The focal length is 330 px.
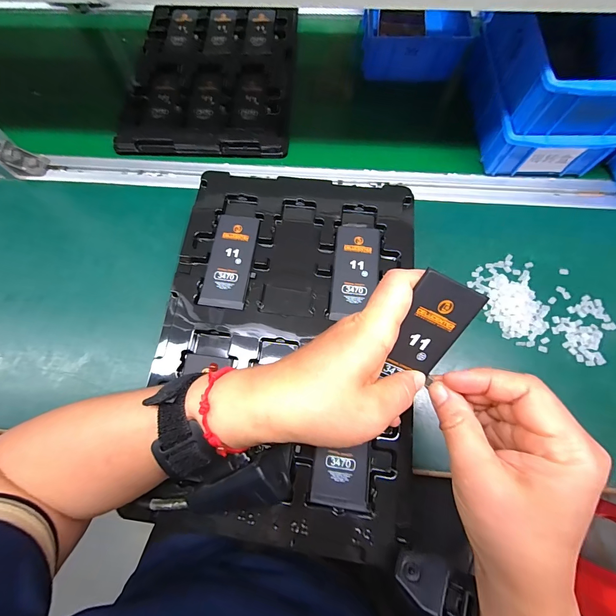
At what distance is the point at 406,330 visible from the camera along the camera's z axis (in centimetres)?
20.8

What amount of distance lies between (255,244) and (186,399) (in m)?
0.18

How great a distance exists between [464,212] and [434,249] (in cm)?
6.5

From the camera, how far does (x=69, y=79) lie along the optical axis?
1.582ft

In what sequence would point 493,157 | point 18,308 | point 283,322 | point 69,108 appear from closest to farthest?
point 283,322 → point 18,308 → point 493,157 → point 69,108

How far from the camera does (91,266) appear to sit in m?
0.36

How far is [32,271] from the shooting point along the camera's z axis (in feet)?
1.15

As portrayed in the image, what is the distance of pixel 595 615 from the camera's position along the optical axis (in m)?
0.56

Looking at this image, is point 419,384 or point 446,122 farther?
point 446,122

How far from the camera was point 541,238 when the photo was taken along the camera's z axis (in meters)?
0.39

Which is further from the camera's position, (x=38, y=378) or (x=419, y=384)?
(x=38, y=378)

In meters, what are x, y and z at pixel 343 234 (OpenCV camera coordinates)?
(0.034, -0.074, 0.329)

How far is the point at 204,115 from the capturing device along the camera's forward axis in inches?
16.67

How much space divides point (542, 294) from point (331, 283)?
0.769ft

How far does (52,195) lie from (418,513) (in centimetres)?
53.3

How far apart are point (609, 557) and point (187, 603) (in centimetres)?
124.9

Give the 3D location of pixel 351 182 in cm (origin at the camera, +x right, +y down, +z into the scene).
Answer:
(5.4, -16.0, 41.5)

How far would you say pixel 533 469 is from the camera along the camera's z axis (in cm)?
17.9

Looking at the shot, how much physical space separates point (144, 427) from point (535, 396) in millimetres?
224

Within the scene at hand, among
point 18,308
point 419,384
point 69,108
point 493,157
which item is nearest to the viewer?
point 419,384

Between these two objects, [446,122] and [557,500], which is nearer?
[557,500]

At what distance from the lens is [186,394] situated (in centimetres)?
19.6

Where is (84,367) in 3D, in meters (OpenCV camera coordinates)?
(-0.233, 0.062, 0.328)
